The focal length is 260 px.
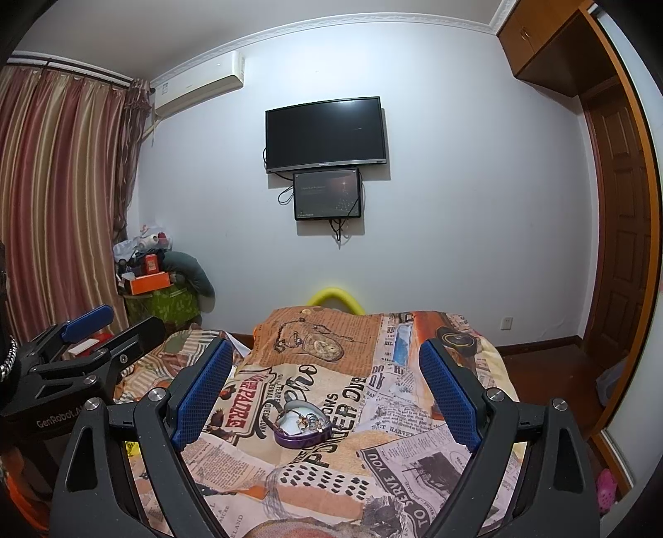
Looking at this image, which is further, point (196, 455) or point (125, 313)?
point (125, 313)

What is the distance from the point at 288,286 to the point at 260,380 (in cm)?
114.4

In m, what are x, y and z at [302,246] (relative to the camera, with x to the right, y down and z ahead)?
(-0.131, -0.177, 1.621)

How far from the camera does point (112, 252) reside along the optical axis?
1.443 meters

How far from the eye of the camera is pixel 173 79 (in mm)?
1390

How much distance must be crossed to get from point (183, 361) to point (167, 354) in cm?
11.7

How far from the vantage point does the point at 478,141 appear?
49.11 inches

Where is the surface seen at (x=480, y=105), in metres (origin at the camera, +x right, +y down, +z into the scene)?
(1.039, -1.115, 1.178)

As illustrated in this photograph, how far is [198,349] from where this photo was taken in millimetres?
1085

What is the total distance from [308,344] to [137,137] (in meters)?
2.371

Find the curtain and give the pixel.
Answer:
[59, 199]

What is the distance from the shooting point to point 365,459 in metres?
0.315

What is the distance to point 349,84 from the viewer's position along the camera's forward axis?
1.331 m

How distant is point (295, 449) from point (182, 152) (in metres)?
2.111

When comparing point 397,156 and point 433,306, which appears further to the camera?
point 433,306

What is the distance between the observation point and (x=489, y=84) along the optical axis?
111.2 cm

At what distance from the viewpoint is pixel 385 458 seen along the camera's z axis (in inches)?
12.59

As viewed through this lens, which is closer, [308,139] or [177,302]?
[308,139]
